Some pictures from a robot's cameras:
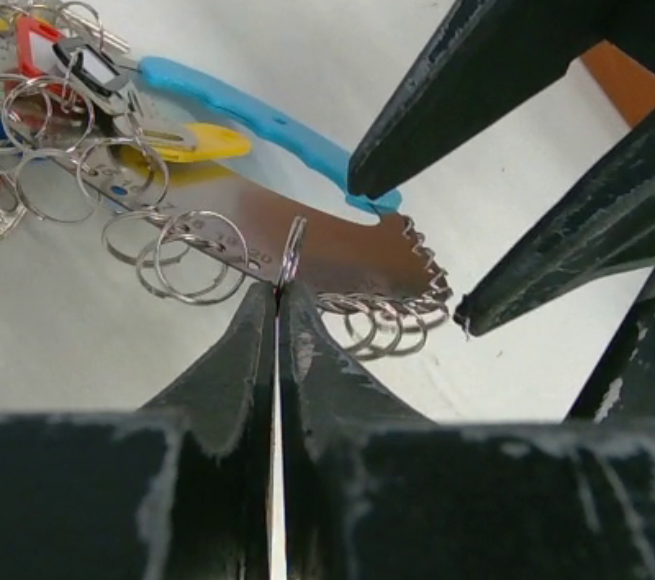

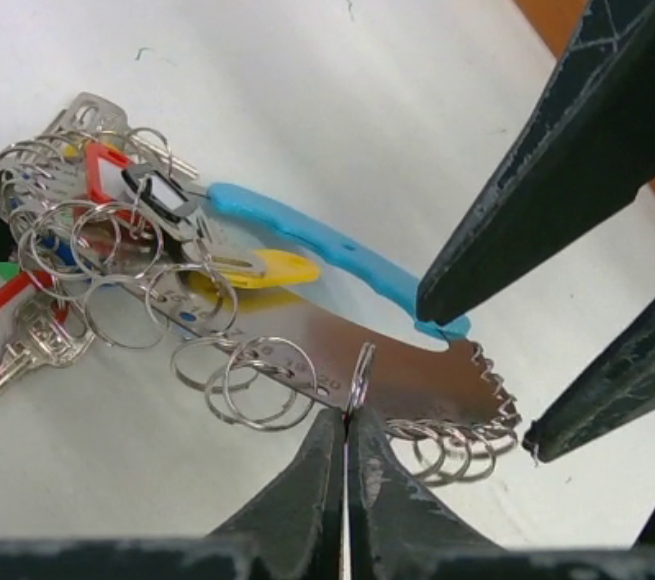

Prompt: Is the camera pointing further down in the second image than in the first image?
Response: No.

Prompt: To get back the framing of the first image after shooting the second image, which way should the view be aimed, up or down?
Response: Down.

